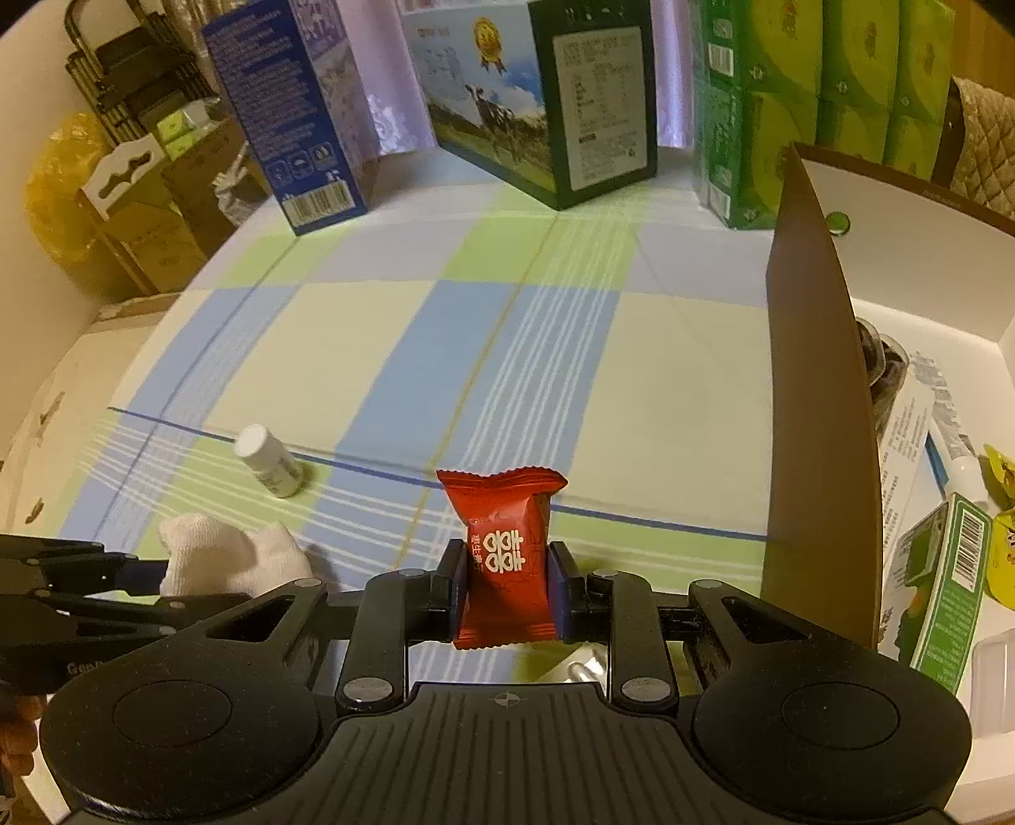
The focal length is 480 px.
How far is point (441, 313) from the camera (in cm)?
34.8
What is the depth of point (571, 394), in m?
0.286
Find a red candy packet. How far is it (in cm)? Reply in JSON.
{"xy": [505, 508], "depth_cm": 14.0}
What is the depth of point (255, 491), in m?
0.288
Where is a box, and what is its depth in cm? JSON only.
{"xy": [540, 92], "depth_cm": 30.2}
